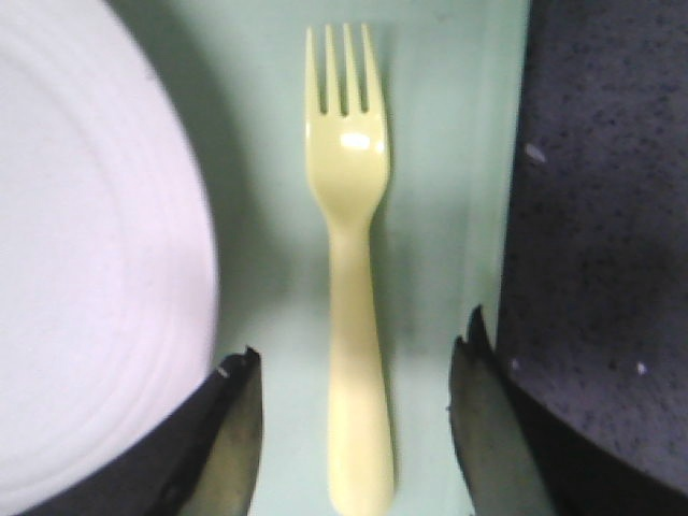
**Question:** do i go right to grab the plate at (x=109, y=295)?
**Answer:** no

**Question:** hand lined up w/ the fork to within 2cm?
**Answer:** no

**Question:** Is the plate at (x=109, y=295) beyond where the jaws end up after a 10cm advance along their pointing direction?
**Answer:** no

